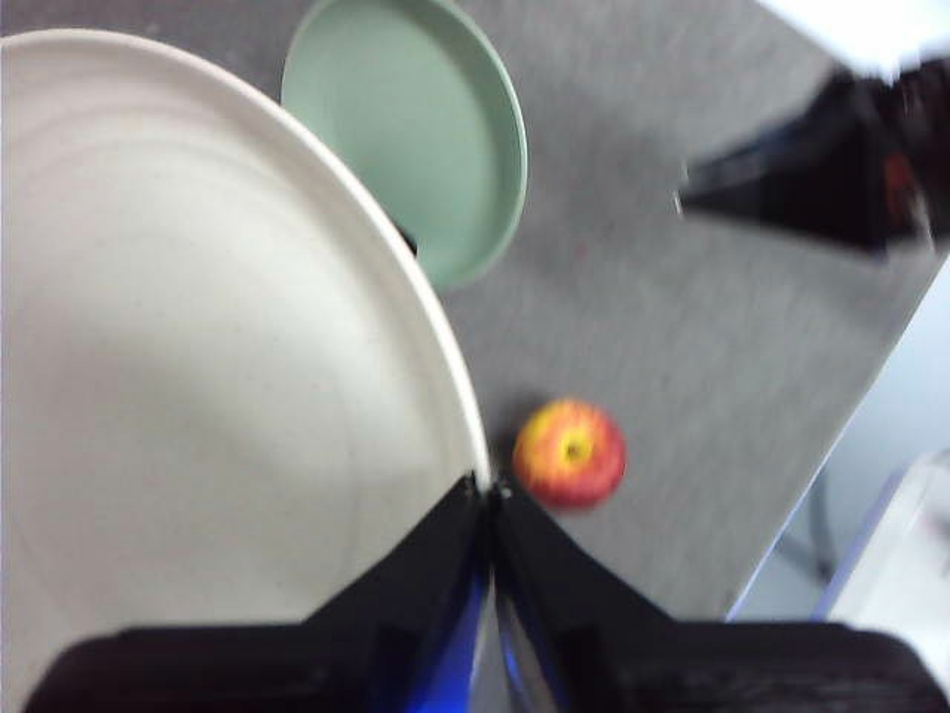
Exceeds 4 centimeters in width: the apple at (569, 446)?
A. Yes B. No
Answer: A. Yes
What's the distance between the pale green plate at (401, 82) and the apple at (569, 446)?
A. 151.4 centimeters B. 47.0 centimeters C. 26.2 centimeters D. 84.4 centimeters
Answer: C. 26.2 centimeters
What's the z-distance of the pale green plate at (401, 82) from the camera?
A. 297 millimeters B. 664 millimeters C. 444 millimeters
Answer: C. 444 millimeters
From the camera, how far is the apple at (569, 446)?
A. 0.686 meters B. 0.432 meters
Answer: B. 0.432 meters
